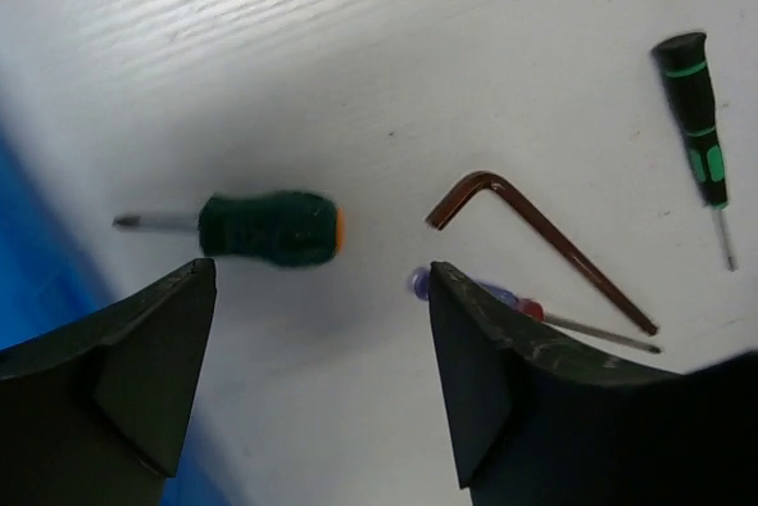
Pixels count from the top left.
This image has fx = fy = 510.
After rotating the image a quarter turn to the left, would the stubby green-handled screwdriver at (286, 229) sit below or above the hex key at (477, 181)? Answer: below
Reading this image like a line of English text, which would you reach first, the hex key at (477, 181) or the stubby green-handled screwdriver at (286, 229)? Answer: the stubby green-handled screwdriver
